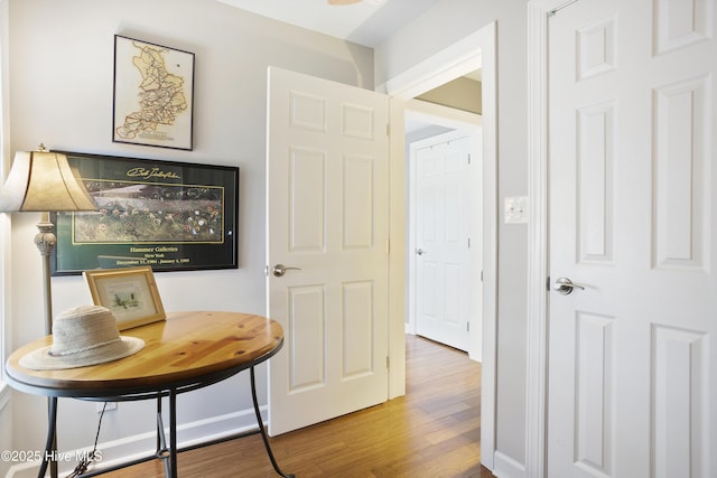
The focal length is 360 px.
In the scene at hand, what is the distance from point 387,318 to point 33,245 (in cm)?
196

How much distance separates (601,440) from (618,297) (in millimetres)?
567

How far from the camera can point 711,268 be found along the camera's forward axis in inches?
44.9

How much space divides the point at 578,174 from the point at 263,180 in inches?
66.3

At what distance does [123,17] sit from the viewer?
1.88 meters

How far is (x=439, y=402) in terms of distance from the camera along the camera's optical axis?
2.53 m

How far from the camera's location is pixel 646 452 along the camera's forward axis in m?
1.28

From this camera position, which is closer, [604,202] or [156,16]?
[604,202]

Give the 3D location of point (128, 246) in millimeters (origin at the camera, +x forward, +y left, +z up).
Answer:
(1886, 1191, -41)

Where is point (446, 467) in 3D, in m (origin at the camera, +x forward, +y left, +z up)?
(1.83, -0.44, -1.15)

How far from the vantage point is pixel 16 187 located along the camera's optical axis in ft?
4.05

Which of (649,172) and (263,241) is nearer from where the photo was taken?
(649,172)

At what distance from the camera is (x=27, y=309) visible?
5.51 ft

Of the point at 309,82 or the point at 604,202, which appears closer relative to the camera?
the point at 604,202

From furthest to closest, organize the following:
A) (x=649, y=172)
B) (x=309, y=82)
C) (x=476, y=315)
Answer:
(x=476, y=315) → (x=309, y=82) → (x=649, y=172)

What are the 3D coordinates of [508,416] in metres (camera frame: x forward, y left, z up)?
(1.74, -0.71, -0.85)

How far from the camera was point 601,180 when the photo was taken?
142 centimetres

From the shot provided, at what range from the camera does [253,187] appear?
2.24m

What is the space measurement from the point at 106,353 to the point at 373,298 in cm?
162

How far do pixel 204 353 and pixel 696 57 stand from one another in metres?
1.82

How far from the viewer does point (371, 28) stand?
2412mm

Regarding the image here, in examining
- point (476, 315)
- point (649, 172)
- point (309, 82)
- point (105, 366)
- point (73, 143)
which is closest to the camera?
point (105, 366)

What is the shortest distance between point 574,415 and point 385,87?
2.20 meters
